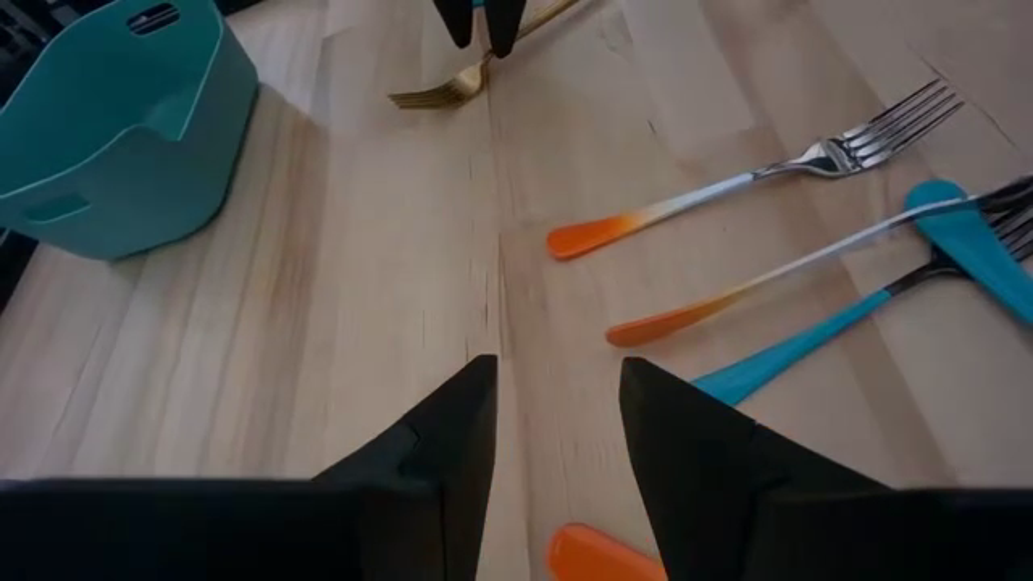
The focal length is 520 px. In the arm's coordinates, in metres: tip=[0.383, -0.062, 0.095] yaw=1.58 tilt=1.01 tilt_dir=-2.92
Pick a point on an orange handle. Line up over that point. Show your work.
Orange handle: pixel (606, 554)
Spot straight below the gripper: (635, 505)
Error right in the picture ≈ -0.012 m
Error up in the picture ≈ -0.015 m
Picture right, in the arm's axes = (cos(yaw), sin(yaw)) = (cos(1.58), sin(1.58)) = (-0.009, 1.000)
Picture up, in the arm's axes = (-sin(yaw), cos(yaw)) = (-1.000, -0.009)
Move = error right × picture right + error up × picture up = -0.012 × (-0.009, 1.000) + (-0.015) × (-1.000, -0.009) = (0.015, -0.012) m
Target = tip + move = (0.383, -0.062) + (0.015, -0.012) = (0.398, -0.074) m
Length of the move = √(0.015² + (-0.012)²) = 0.019 m
Lined up to begin with (within 0.02 m)? 0.019 < 0.02, so yes
